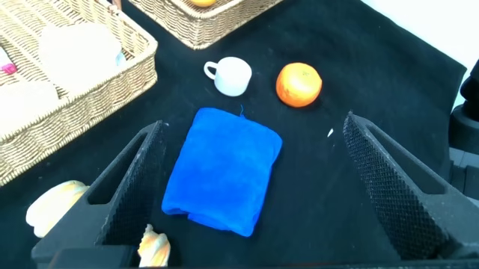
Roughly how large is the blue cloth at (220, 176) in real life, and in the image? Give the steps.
Physical span ≈ 14.8 cm
Edge pixels: (205, 225), (239, 116)
Span in pixels = sqrt((239 - 205)^2 + (225 - 116)^2) = 114 px
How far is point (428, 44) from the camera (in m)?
0.644
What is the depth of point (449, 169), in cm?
42.4
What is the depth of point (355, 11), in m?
0.649
